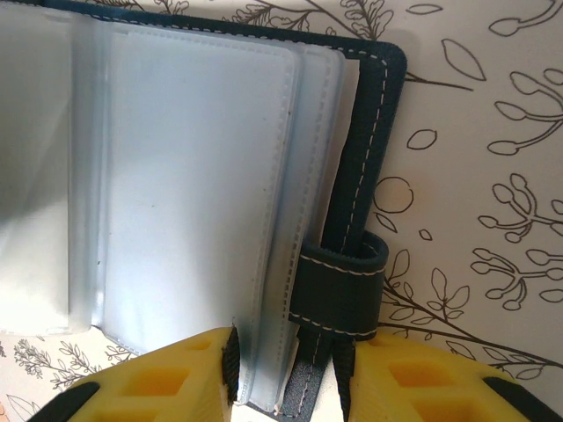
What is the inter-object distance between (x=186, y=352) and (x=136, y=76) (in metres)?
0.068

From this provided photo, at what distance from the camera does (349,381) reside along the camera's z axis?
0.080 m

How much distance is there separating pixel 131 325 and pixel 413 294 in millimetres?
86

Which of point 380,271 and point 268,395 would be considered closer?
point 380,271

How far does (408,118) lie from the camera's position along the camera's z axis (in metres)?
0.075

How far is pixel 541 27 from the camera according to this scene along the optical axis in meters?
0.064

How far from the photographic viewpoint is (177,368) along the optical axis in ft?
0.228

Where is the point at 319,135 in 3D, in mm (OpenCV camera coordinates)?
(7, -16, 72)

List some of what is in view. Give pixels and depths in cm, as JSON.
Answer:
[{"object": "card holder", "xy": [369, 131], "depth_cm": 7.3}, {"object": "frosted pockets", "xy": [193, 176], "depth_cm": 8.4}]

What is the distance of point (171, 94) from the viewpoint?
8.2 centimetres

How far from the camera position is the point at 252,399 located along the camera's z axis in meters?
0.099

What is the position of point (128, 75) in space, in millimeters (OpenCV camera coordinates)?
(-39, -34, 87)

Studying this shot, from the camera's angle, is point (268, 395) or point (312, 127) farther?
point (268, 395)

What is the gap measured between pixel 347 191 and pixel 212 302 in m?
0.047

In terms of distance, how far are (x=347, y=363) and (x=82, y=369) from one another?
0.114 meters

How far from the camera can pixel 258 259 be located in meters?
0.082

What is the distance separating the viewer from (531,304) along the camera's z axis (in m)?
0.074
